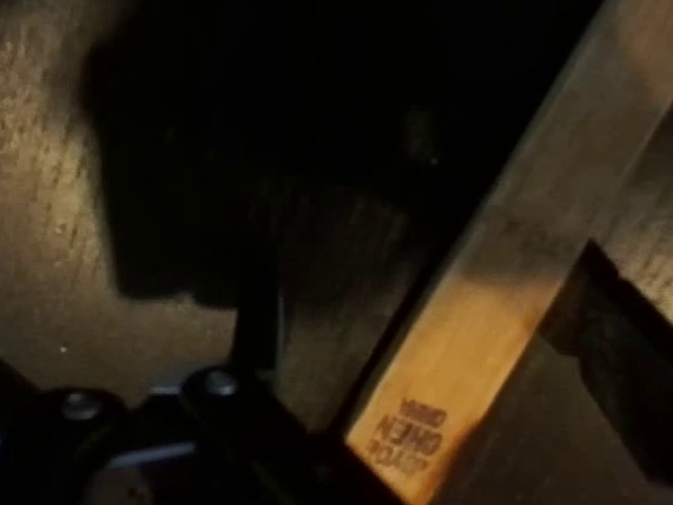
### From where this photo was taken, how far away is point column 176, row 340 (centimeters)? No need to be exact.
17 cm

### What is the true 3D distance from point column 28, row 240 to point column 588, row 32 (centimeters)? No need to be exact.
10 cm

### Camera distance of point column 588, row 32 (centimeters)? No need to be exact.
14 cm

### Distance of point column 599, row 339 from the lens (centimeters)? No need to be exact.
16 cm

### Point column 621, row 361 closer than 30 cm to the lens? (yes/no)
yes

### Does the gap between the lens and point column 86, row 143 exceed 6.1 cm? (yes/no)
yes

